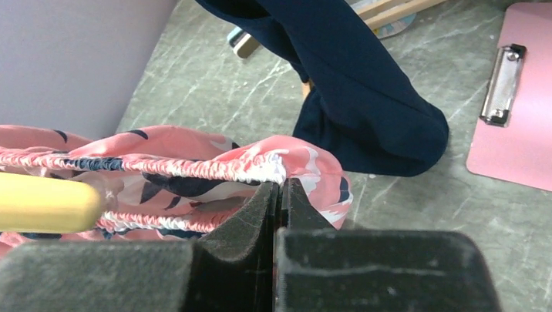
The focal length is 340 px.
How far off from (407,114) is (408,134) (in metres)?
0.040

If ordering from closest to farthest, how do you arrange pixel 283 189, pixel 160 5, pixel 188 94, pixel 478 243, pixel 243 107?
pixel 283 189
pixel 478 243
pixel 243 107
pixel 188 94
pixel 160 5

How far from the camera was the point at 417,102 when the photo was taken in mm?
300

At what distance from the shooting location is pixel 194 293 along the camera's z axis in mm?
36

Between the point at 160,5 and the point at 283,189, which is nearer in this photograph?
the point at 283,189

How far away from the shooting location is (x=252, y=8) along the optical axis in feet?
0.604

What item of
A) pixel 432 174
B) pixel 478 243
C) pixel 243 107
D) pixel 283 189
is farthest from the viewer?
pixel 243 107

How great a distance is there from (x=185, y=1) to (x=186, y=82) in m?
0.222

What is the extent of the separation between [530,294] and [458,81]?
0.802 feet

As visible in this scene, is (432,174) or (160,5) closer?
(432,174)

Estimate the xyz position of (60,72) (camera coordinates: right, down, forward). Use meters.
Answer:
(-0.421, -0.165, 0.674)

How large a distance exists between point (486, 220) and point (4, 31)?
793 millimetres

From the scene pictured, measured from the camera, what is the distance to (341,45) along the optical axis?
0.196 metres

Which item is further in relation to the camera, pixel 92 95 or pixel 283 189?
pixel 92 95

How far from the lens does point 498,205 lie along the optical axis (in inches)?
13.50

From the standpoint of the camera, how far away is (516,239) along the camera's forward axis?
1.073 feet

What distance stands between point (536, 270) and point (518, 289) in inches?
1.01

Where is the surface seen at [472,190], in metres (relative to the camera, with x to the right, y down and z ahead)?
(0.220, 0.039, 0.360)

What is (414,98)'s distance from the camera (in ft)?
0.954

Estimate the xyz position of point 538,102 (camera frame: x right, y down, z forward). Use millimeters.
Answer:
(288, -58, 344)

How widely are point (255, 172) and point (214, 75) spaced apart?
0.528 meters

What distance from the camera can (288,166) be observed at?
15.9 centimetres

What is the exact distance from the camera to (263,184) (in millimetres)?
133
